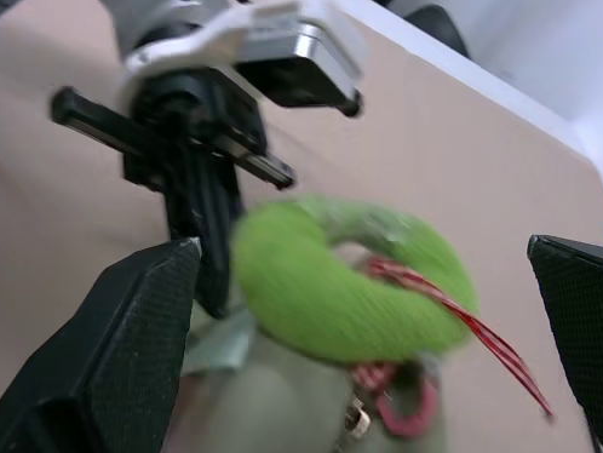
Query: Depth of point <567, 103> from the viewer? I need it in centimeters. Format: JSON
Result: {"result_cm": 81.8}
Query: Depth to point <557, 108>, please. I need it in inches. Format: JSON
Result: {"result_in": 32.9}
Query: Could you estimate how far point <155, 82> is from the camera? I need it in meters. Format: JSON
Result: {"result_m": 0.192}
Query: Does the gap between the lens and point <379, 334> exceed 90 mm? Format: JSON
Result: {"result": true}
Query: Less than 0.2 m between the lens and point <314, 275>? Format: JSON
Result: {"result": true}
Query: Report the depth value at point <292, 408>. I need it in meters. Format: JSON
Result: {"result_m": 0.138}
